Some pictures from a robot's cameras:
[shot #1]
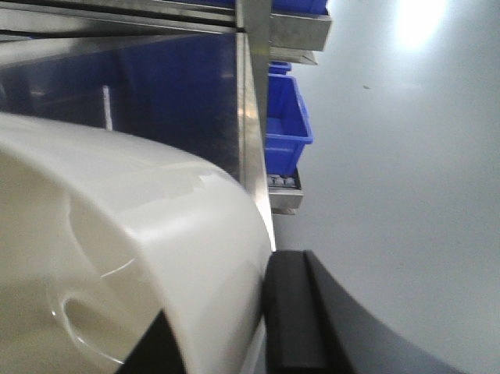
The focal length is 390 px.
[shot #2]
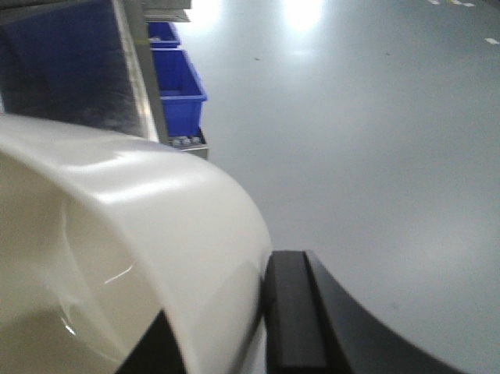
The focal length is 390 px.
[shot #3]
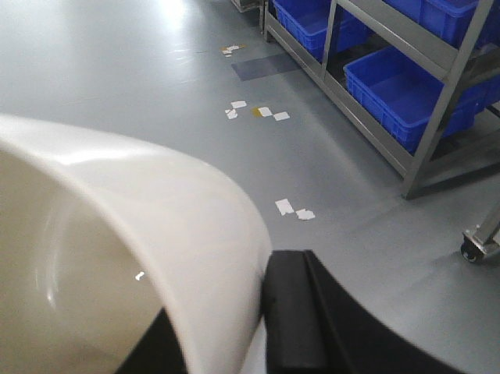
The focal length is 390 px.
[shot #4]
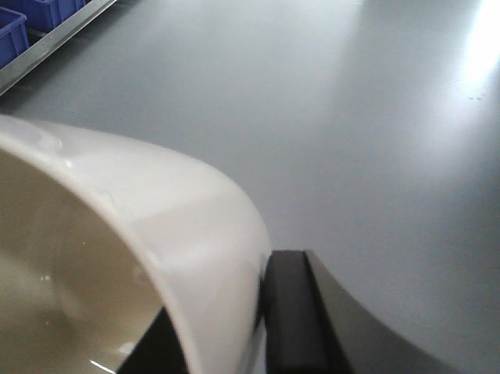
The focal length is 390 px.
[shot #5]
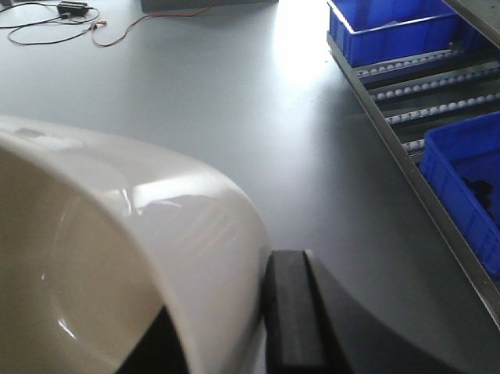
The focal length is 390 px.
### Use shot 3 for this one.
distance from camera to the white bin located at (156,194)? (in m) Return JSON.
{"result_m": 0.10}

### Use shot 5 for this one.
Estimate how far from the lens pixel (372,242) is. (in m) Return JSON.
{"result_m": 1.28}

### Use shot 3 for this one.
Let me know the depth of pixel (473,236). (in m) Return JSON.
{"result_m": 1.15}

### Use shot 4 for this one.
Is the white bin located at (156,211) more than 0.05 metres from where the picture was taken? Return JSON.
{"result": true}

